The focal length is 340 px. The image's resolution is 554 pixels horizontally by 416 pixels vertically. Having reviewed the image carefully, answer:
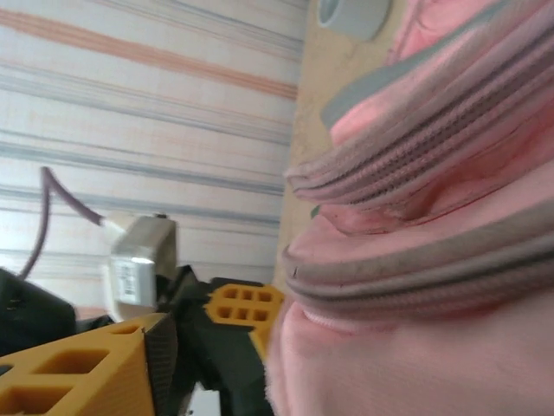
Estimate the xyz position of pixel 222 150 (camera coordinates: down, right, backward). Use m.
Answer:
(-0.123, -0.121, -0.735)

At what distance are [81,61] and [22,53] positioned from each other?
0.301 feet

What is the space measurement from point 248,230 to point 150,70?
15.33 inches

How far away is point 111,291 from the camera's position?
17.6cm

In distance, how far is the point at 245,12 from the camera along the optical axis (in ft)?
2.370

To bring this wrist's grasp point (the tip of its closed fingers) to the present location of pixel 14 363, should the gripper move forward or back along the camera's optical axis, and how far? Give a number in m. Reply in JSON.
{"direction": "back", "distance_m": 0.029}

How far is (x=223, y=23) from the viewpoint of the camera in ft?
2.330

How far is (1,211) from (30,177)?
7.9 centimetres

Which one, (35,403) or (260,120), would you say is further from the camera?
(260,120)

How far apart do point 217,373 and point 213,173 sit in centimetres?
57.7

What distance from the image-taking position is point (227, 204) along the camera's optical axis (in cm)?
75.0

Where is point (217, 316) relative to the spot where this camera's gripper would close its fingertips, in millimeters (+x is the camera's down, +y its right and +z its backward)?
(34, -40, -122)

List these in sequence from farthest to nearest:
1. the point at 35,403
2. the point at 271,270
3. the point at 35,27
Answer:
1. the point at 271,270
2. the point at 35,27
3. the point at 35,403

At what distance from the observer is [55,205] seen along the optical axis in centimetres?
63.7

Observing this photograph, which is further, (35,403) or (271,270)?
(271,270)

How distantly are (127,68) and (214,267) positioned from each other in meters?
0.443

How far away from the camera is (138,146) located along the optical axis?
0.677 m

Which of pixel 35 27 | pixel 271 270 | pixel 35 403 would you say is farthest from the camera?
pixel 271 270

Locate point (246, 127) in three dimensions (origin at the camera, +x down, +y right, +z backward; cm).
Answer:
(-17.5, -7.2, -74.8)

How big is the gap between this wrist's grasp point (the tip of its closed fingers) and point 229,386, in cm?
11.6

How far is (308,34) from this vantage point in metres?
0.699

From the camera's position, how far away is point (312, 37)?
0.678m

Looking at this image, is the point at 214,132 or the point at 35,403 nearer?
the point at 35,403

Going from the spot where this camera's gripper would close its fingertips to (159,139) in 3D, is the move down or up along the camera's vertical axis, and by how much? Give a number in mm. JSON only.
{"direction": "up", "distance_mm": 174}

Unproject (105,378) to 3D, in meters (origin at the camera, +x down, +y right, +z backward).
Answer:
(0.031, -0.031, -0.060)

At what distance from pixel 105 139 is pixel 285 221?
39.0cm

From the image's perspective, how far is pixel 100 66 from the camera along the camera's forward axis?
2.099 feet
